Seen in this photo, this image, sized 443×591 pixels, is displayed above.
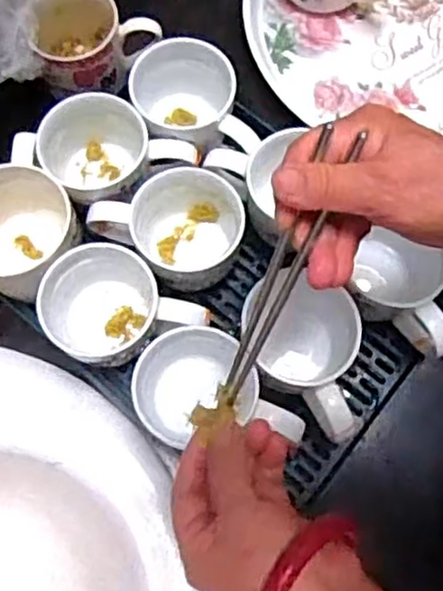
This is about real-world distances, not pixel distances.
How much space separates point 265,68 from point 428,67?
149 millimetres

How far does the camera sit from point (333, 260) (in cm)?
36.6

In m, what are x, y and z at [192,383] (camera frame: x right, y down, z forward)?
(-0.021, 0.063, 0.521)

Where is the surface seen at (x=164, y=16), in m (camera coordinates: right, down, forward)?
(-0.055, -0.269, 0.646)

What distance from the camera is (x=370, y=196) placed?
333 mm

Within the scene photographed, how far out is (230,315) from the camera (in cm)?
55.6

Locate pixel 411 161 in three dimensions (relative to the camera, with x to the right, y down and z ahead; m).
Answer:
(0.090, -0.064, 0.328)

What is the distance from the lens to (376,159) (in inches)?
12.95

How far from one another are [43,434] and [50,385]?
3.6 cm

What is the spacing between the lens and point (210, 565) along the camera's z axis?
1.234ft

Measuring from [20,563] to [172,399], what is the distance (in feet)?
0.734

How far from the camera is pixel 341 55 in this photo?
62.0 cm

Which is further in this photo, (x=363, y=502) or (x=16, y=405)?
(x=363, y=502)

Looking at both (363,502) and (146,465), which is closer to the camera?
(146,465)

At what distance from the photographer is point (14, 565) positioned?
0.617 metres

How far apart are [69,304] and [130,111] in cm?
15.4

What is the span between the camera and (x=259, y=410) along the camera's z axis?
1.547ft

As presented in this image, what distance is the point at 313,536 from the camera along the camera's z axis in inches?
14.24

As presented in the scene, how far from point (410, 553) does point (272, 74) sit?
1.375ft

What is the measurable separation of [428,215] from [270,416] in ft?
0.637
